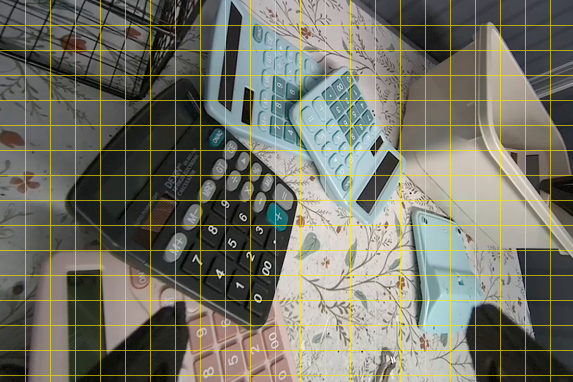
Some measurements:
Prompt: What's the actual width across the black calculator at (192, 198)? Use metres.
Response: About 0.147 meters.

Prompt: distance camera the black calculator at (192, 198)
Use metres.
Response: About 0.206 meters.

